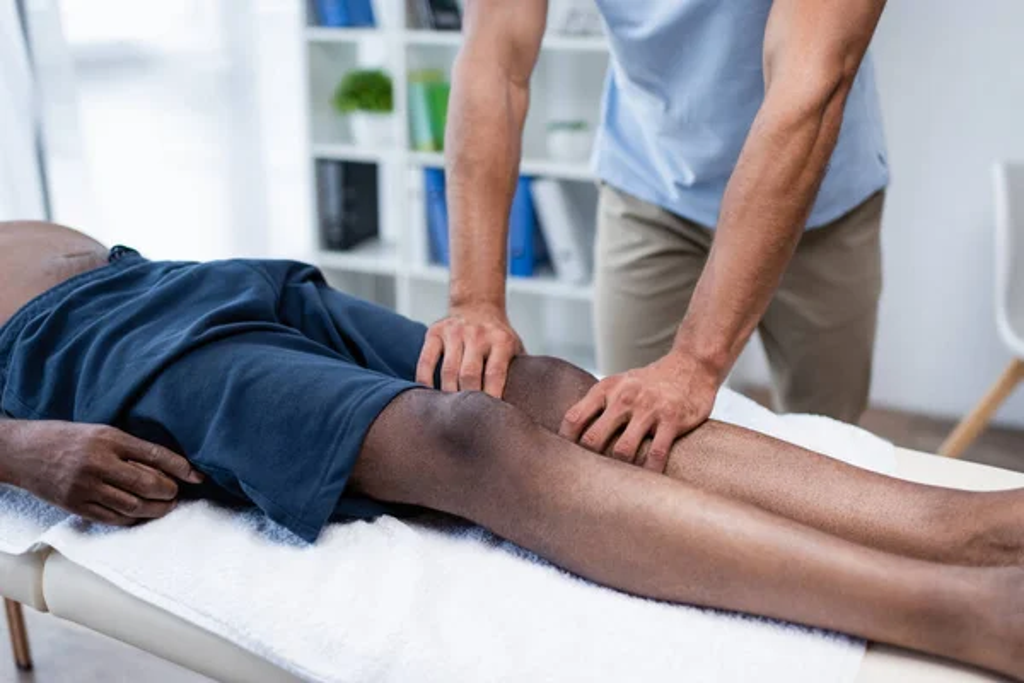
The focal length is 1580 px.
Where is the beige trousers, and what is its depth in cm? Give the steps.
Location: (789, 325)
Endpoints: (598, 267), (874, 328)
Size in pixels = sqrt((874 - 598)**2 + (328 - 267)**2) = 283 px
Physical size ~ 37.0 cm
Depth = focal length * physical size / size in pixels = 1580 * 37.0 / 283 = 206.6 cm
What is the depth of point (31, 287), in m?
1.80
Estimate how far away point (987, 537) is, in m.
1.46
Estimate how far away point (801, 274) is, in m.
2.02
